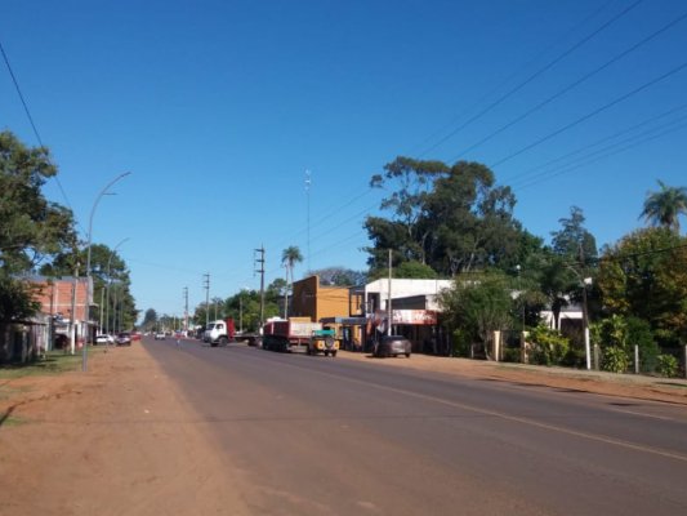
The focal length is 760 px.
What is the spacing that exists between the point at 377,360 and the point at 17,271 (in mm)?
24989

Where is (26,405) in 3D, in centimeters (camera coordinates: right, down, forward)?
(-783, 364, 1880)

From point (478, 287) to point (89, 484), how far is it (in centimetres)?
4577

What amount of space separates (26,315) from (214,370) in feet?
56.7

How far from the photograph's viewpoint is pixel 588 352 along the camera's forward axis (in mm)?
39422

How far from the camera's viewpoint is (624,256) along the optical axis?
46909 millimetres

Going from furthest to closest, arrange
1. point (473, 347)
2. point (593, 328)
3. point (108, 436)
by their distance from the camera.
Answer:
point (473, 347)
point (593, 328)
point (108, 436)

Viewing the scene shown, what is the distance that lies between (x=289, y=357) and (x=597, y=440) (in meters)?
39.2

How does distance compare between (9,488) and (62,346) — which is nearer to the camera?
(9,488)

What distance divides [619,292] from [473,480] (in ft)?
138

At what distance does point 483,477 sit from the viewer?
9.54 m

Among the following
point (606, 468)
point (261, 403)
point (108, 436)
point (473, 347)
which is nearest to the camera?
point (606, 468)

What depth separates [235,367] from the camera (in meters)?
37.5

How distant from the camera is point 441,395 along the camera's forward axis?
22.1m

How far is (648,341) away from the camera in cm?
3732

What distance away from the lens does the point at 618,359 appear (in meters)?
37.6

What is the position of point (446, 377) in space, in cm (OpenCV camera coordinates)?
(446, 516, 3265)

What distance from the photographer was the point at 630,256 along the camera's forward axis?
4317 centimetres

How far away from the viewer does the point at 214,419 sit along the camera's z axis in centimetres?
1608

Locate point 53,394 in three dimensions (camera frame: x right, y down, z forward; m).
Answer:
(-8.61, 4.04, 22.60)

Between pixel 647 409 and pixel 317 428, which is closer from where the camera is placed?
pixel 317 428

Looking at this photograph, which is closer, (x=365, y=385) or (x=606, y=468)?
(x=606, y=468)

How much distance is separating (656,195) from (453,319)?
2159 centimetres
